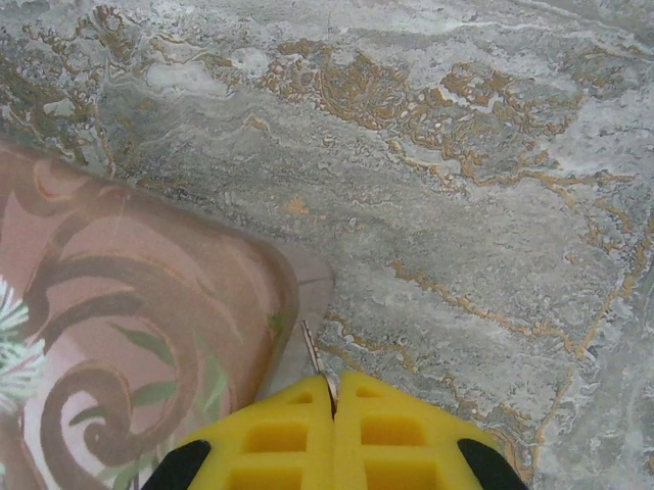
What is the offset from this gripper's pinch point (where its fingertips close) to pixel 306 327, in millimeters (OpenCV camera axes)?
(-10, -3, 63)

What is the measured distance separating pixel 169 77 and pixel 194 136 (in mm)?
30

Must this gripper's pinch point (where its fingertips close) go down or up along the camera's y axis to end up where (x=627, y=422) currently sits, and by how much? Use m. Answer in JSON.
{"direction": "down", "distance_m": 0.027}

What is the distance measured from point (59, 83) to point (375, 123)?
148 mm

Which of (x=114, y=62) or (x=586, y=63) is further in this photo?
(x=114, y=62)

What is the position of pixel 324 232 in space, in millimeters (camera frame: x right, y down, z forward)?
(-2, -5, 160)

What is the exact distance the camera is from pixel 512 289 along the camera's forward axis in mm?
147

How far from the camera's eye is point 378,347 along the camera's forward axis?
15.4 centimetres

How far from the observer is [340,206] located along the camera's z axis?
0.159 m

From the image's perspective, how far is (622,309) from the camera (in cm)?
14.1

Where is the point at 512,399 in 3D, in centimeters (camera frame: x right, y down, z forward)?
(6.7, 5.7, 14.5)

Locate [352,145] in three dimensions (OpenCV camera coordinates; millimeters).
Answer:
(9, -40, 159)

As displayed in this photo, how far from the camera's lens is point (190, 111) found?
17.2cm

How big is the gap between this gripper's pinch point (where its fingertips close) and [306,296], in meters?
0.069

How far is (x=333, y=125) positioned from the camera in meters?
0.161

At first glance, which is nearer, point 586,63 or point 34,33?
point 586,63

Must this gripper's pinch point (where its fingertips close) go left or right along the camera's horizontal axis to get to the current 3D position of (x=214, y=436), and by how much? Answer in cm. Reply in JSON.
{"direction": "left", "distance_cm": 2.0}

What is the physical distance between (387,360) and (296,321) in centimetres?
3.8

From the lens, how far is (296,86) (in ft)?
0.539

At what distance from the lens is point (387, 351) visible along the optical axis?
154 millimetres

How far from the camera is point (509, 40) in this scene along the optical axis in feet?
0.495

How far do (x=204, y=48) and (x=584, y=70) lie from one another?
0.152 metres

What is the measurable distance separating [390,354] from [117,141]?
0.150 metres

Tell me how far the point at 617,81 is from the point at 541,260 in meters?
0.071

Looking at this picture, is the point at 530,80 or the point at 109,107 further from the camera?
the point at 109,107
